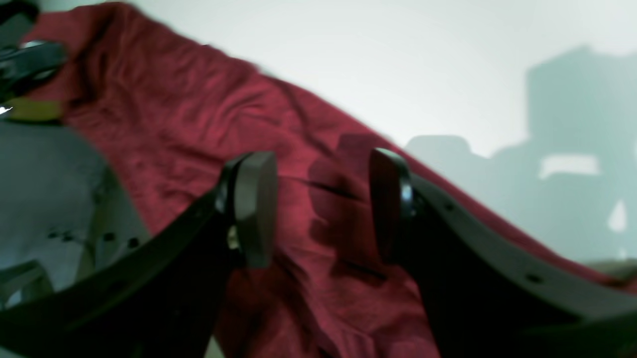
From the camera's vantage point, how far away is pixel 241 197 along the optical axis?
0.271 feet

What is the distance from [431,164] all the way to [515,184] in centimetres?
4.1

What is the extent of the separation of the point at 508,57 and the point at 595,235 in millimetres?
94

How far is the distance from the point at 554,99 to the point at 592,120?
0.018 meters

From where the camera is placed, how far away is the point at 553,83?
13.1cm

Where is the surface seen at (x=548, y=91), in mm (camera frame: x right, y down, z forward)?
(111, -43, 131)

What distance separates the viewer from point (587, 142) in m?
0.123

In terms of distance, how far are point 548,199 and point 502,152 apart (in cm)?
3.0

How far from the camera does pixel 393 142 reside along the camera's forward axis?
0.535 ft

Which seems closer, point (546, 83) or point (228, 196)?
point (228, 196)

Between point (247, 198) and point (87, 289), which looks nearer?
point (87, 289)

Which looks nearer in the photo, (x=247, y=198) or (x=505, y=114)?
(x=247, y=198)

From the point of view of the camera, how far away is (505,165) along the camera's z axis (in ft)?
0.451

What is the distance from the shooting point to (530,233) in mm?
131

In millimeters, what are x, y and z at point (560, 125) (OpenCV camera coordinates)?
(114, -26, 128)

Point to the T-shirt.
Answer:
(174, 114)

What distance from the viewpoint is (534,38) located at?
135 millimetres

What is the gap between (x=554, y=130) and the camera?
0.423ft
